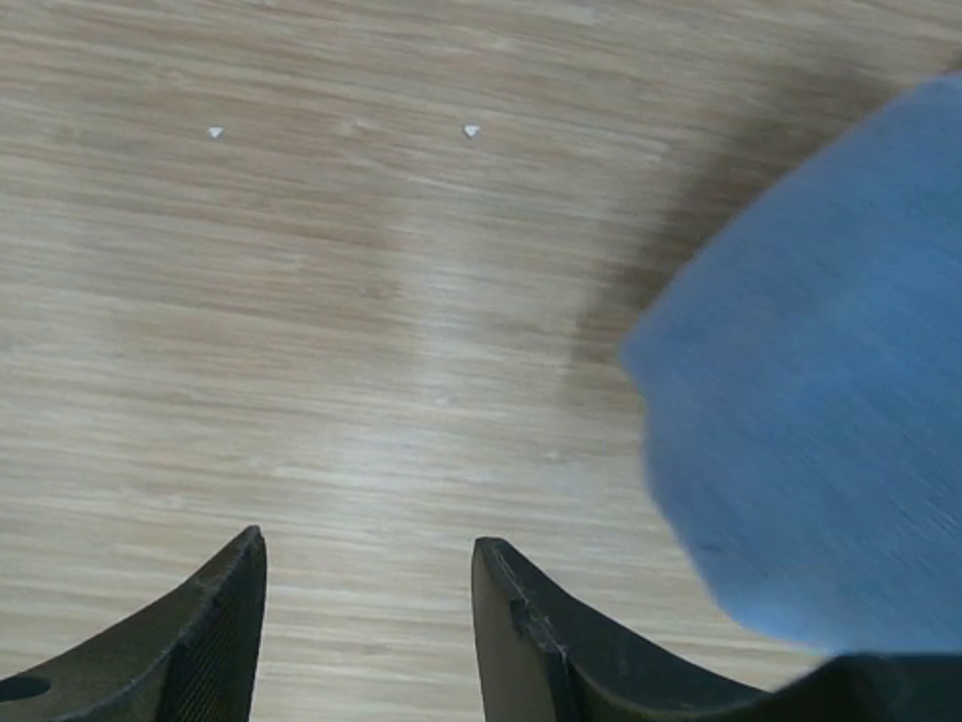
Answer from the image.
the blue towel near (818, 367) lateral displacement	Right: 11.0 centimeters
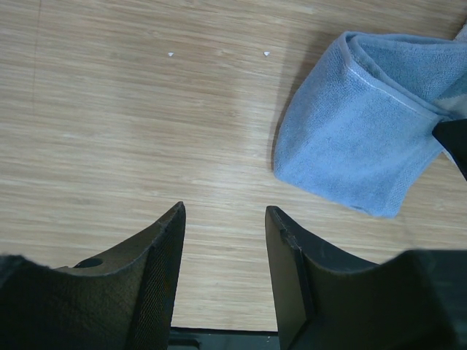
the blue towel near (355, 144) lateral displacement	Right: 10.8 centimeters
